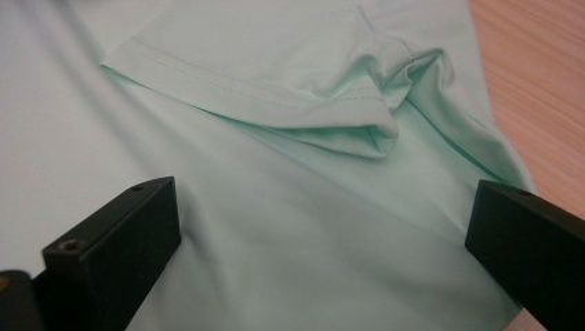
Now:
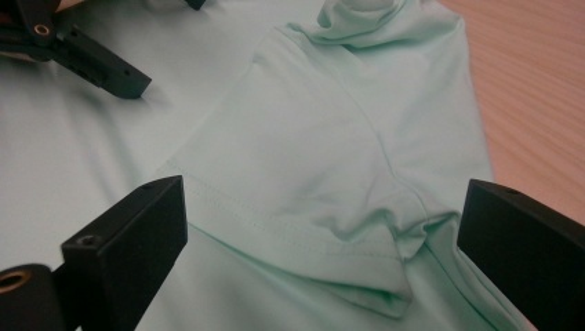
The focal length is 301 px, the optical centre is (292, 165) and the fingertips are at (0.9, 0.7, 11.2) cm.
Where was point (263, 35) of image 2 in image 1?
out of view
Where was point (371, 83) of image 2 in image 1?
out of view
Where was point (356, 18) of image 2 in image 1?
out of view
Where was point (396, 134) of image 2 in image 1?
[378, 3]
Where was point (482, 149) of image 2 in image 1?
[467, 12]
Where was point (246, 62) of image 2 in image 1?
out of view
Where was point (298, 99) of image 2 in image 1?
out of view
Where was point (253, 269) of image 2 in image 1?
[232, 128]
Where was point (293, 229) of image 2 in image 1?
[272, 92]
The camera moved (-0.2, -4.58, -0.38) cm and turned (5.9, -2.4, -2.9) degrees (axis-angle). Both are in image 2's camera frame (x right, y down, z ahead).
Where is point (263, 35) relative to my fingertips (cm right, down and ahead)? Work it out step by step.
In image 1: out of view, so can't triangulate
Depth by eye: about 20.4 cm
Right of the camera = (x - centre x) * depth / focal length = (263 - 292) * 20.4 / 301 = -2.0 cm
Down from the camera = (y - centre y) * depth / focal length = (35 - 165) * 20.4 / 301 = -8.8 cm
Offset = (right, down, depth) - fingertips = (-2.0, -8.8, 20.4) - (0.9, 0.7, 11.2) = (-2.9, -9.5, 9.2) cm
Would the fingertips close on that exact spot? no
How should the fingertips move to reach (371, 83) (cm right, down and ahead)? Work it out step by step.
In image 1: out of view, so can't triangulate
Depth by eye: about 17.7 cm
Right of the camera = (x - centre x) * depth / focal length = (371 - 292) * 17.7 / 301 = 4.6 cm
Down from the camera = (y - centre y) * depth / focal length = (83 - 165) * 17.7 / 301 = -4.8 cm
Offset = (right, down, depth) - fingertips = (4.6, -4.8, 17.7) - (0.9, 0.7, 11.2) = (3.7, -5.5, 6.5) cm
Would the fingertips close on that exact spot? no
